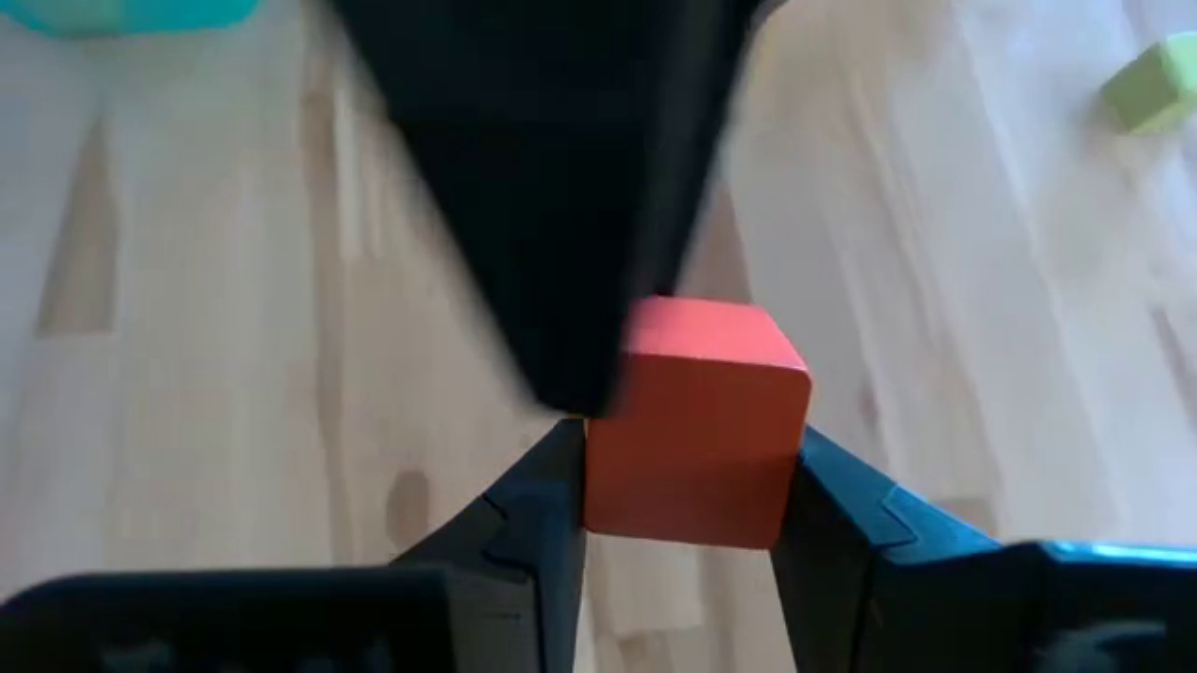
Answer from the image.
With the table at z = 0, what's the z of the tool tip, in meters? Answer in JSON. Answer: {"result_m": 0.142}
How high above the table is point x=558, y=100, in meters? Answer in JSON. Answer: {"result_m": 0.207}
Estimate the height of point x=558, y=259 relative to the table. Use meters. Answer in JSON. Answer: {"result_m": 0.195}
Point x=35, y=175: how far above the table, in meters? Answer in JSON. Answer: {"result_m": 0.000}
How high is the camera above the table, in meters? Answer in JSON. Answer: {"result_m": 0.252}
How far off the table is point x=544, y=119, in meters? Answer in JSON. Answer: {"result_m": 0.206}
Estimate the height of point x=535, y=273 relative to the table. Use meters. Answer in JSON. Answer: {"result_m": 0.193}
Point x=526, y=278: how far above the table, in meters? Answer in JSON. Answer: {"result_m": 0.193}
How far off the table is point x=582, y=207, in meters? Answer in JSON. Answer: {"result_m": 0.200}
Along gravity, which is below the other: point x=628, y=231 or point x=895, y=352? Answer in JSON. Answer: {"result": "point x=895, y=352"}
